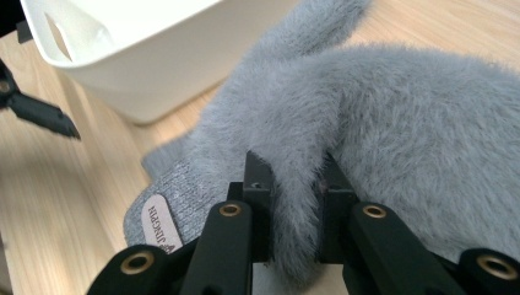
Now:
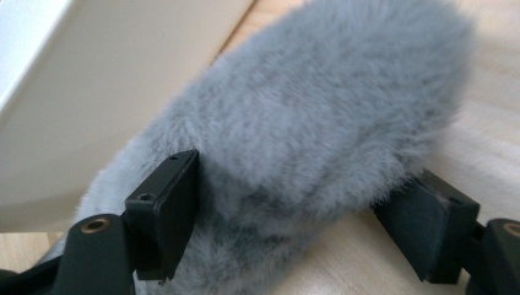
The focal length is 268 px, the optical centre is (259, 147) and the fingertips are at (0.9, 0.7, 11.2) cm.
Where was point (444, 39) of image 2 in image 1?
[426, 96]
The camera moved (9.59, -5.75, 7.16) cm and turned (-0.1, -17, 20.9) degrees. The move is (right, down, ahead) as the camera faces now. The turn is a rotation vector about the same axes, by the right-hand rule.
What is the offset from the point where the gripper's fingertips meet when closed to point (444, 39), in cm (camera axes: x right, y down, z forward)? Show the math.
Match in image 1: (426, 96)
Lens distortion: small
Corrected for the turn = (426, 96) rotated by (0.1, 17, -20.9) degrees = (522, -7)
Disparity in x = 522 - 444 = 78 px
Pixels from centre = 522 - 259 = 263 px
Depth = (focal length · move right - pixels from centre · move ahead) / disparity = (268 · 9.59 - 263 · 7.16) / 78 = (2570.12 - 1883.08) / 78 = 687.04 / 78 = 8.8 cm
Right of the camera = (x - centre x) · depth / focal length = (444 - 259) · 8.8 / 268 = 6.1 cm
Down from the camera = (y - centre y) · depth / focal length = (39 - 147) · 8.8 / 268 = -3.5 cm
From the fingertips = (right, down, depth) - fingertips = (6.1, -3.5, 8.8) - (0.9, 0.7, 11.2) = (5.2, -4.2, -2.4) cm
If I closed now, would that point be between the fingertips? no
